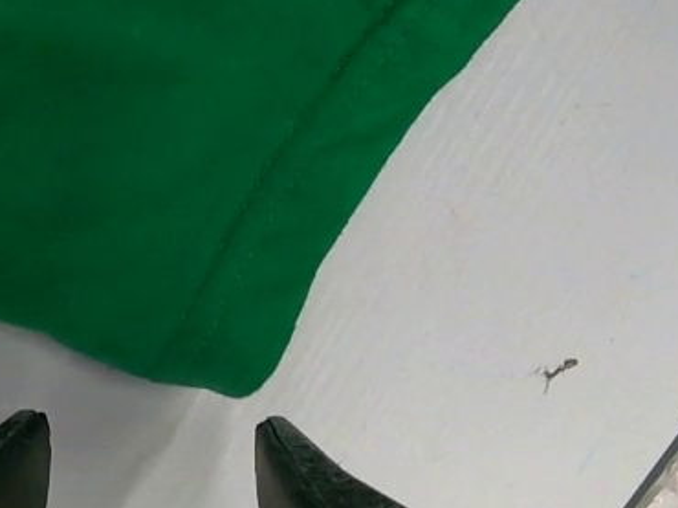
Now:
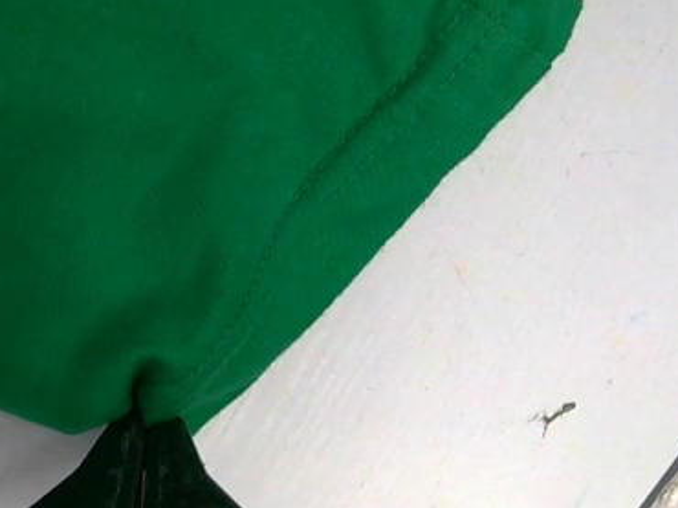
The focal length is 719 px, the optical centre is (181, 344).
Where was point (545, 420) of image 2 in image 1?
[546, 376]
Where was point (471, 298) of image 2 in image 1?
[469, 243]
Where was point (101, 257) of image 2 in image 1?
[112, 179]
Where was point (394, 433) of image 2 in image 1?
[395, 377]
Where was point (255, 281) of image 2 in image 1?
[257, 210]
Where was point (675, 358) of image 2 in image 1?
out of view
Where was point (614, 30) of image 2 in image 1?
out of view
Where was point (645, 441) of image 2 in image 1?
[651, 405]
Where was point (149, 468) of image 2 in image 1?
on the gripper
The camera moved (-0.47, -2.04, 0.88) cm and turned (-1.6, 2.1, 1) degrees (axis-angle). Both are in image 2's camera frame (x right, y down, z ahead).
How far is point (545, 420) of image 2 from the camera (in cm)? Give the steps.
Same point in image 1: (546, 376)
Lens distortion: small
Without the rotation = (546, 376) rotated by (1.6, -2.1, -1) degrees = (514, 349)
Disparity in y = 349 - 420 = -71 px
Pixels from centre = 349 - 344 = 5 px
Depth = (focal length * move down - pixels from centre * move ahead) / disparity = (719 * (-2.04) - 5 * 0.88) / (-71) = (-1466.76 - 4.4) / (-71) = -1471.16 / (-71) = 20.7 cm
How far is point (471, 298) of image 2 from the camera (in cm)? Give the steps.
Same point in image 1: (469, 243)
Lens distortion: small
Without the rotation = (469, 243) rotated by (1.6, -2.1, -1) degrees = (438, 219)
Disparity in y = 219 - 298 = -79 px
Pixels from centre = 219 - 344 = -125 px
Depth = (focal length * move down - pixels from centre * move ahead) / disparity = (719 * (-2.04) - (-125) * 0.88) / (-79) = (-1466.76 - (-110)) / (-79) = -1356.76 / (-79) = 17.2 cm
